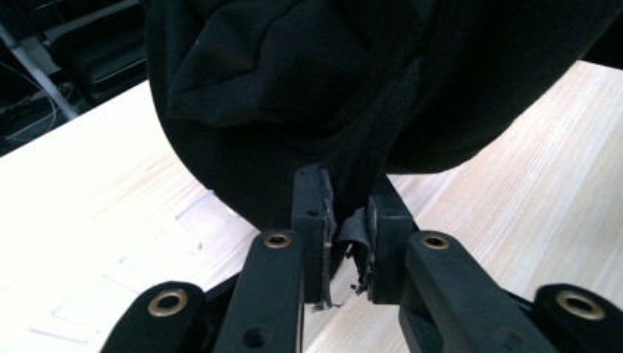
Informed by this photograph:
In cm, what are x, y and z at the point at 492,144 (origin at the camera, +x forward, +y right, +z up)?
(29.9, 17.1, 3.0)

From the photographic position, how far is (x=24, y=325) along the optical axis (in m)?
0.242

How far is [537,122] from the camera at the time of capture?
1.026 ft

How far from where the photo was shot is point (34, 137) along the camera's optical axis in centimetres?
131.2

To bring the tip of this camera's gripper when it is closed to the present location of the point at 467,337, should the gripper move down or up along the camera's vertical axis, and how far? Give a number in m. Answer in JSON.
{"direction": "down", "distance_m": 0.017}

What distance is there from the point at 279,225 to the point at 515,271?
8.18 inches

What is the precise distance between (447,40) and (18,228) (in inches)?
15.33

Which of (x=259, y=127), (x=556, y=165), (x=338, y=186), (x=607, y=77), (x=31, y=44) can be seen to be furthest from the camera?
(x=31, y=44)

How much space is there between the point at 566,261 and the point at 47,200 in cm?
45.5

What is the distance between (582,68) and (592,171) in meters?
0.168

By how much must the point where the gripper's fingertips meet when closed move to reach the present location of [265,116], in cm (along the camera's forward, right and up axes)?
(2.3, -2.9, 3.3)

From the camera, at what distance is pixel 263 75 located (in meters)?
0.125

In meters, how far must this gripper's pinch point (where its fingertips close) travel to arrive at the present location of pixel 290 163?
0.063

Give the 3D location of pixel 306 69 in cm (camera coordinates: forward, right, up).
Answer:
(12.7, -0.2, 4.3)

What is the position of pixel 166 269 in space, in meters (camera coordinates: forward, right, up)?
(0.254, -0.116, -0.074)

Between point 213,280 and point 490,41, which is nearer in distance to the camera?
point 490,41

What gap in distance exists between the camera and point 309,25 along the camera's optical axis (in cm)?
12.1

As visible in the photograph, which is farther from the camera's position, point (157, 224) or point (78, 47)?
point (78, 47)

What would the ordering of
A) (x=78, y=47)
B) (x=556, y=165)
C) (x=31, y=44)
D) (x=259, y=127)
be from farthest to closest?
(x=31, y=44) → (x=78, y=47) → (x=556, y=165) → (x=259, y=127)

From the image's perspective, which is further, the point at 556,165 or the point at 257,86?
the point at 556,165

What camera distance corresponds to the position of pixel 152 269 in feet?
0.840

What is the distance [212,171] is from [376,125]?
143 millimetres

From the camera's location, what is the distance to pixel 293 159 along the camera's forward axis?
169 mm

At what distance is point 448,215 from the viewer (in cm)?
25.6

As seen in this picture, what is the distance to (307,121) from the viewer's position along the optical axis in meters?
0.147

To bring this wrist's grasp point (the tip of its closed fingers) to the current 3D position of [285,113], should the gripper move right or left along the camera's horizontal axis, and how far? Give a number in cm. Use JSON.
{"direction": "left", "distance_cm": 2.0}
